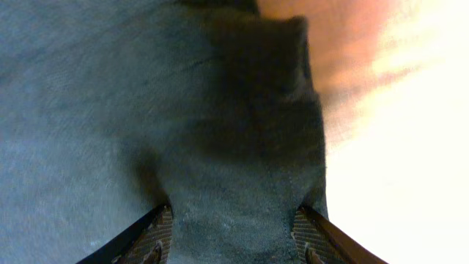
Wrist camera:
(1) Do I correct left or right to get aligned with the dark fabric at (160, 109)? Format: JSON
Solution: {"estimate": "left"}
